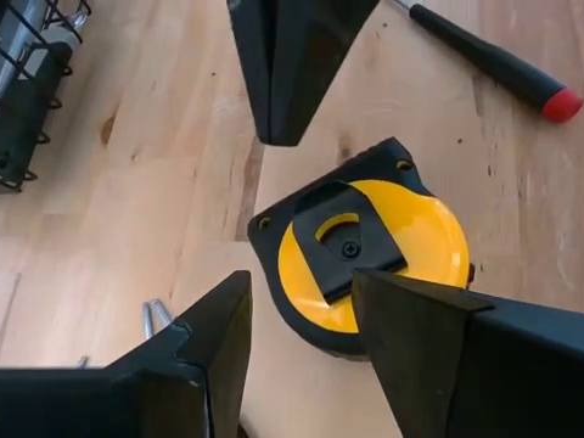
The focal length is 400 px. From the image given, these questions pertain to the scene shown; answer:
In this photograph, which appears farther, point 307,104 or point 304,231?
point 304,231

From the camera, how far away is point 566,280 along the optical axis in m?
0.173

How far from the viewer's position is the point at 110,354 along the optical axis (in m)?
0.225

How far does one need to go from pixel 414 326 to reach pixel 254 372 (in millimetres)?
140

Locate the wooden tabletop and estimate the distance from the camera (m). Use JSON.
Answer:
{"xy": [119, 207], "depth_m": 0.264}

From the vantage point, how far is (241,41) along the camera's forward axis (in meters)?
0.116

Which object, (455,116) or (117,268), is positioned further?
(117,268)

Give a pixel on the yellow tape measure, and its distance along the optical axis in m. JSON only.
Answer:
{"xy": [363, 250], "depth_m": 0.144}

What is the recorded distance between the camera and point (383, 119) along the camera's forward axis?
8.94 inches

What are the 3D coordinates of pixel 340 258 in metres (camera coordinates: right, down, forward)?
(0.017, 0.014, 0.146)

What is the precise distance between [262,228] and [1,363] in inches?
8.50

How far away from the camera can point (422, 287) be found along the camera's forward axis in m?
0.082

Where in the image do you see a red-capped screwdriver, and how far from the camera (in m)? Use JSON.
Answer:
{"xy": [490, 61], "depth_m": 0.210}

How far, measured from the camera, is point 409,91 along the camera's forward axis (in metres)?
0.229

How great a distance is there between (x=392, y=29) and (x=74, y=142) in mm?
248

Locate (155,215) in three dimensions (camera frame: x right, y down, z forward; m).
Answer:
(-0.089, -0.002, 0.252)

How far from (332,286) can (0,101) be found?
246mm

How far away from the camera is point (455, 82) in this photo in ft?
0.729

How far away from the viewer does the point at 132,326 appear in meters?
0.227

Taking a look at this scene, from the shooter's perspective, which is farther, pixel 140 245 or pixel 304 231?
pixel 140 245
